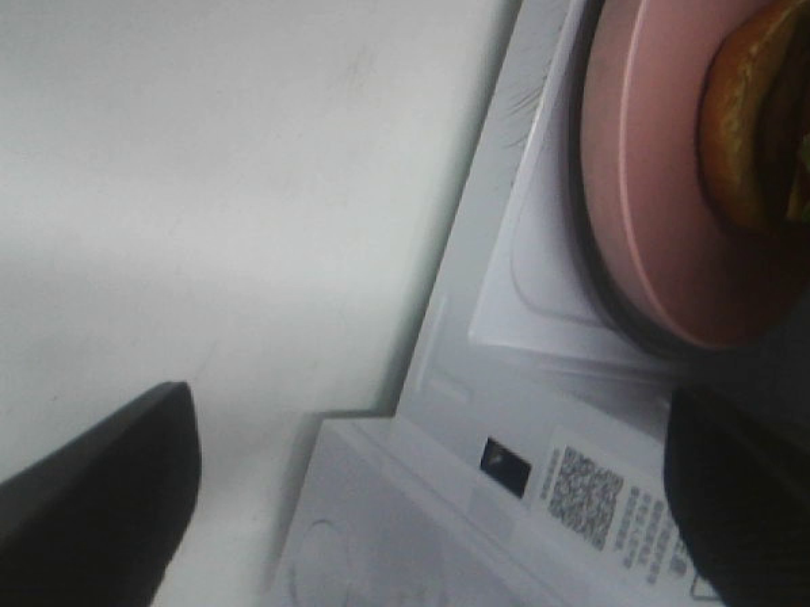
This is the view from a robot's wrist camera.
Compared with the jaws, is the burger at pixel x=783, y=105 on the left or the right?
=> right
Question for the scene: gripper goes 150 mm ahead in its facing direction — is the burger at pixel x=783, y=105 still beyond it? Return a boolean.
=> true
